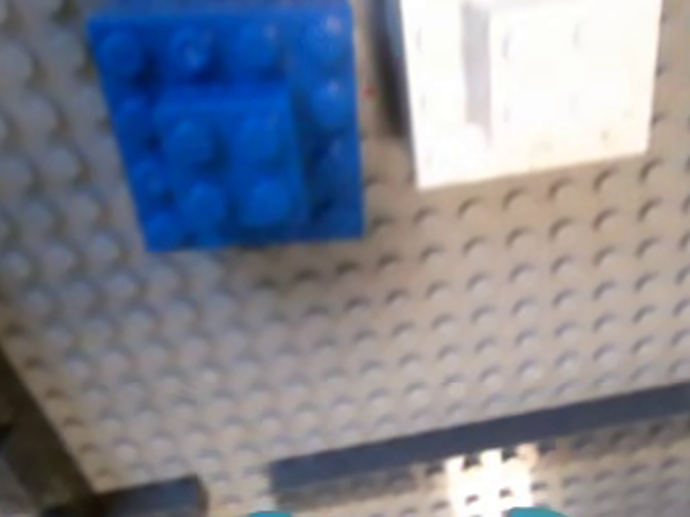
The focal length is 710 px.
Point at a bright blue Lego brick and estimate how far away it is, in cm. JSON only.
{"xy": [226, 84], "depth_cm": 8.2}
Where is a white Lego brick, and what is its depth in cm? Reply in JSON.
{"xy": [524, 13], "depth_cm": 7.3}
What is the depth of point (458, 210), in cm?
11.7
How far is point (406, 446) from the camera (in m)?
0.145
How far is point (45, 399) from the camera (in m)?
0.136
